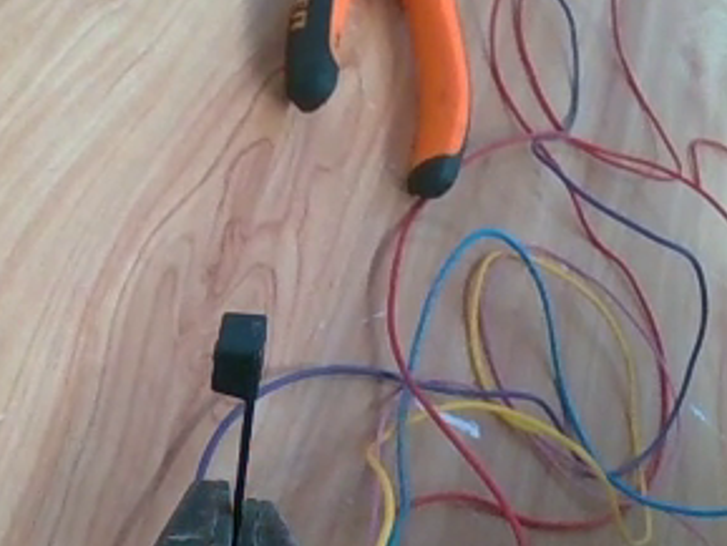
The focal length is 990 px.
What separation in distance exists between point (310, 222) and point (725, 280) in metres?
0.237

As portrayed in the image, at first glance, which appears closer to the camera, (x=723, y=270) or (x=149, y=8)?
(x=149, y=8)

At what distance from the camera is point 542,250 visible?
0.338 meters

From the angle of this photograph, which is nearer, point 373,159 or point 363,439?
point 363,439

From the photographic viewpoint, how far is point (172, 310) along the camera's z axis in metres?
0.219

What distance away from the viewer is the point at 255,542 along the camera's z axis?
115 mm

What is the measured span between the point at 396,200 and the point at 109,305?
110mm

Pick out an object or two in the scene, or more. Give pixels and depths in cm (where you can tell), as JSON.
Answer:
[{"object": "zip tie", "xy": [237, 361]}, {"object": "wires", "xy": [521, 406]}, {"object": "pliers", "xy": [436, 54], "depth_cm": 31.0}]

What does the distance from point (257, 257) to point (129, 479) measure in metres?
0.071

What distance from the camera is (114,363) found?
20.2 centimetres

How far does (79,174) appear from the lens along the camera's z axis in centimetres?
21.4

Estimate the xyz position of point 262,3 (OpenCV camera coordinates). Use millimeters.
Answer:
(-29, -74, 283)

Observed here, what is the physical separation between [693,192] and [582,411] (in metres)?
0.159

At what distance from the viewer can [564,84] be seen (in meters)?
0.394

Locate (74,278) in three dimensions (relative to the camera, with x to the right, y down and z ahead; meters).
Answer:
(-0.061, 0.001, 0.203)

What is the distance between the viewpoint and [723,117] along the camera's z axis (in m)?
0.498

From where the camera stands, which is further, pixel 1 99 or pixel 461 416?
pixel 461 416

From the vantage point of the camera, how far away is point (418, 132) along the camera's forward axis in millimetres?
302
